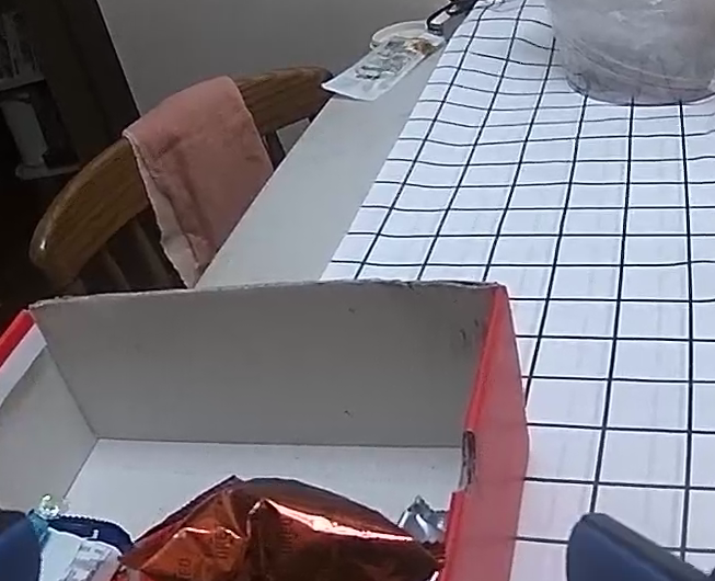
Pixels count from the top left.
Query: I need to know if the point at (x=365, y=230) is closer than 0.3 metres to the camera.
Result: No.
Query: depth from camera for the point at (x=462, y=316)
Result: Approximately 0.38 metres.
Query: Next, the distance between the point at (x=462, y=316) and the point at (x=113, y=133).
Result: Approximately 2.68 metres.
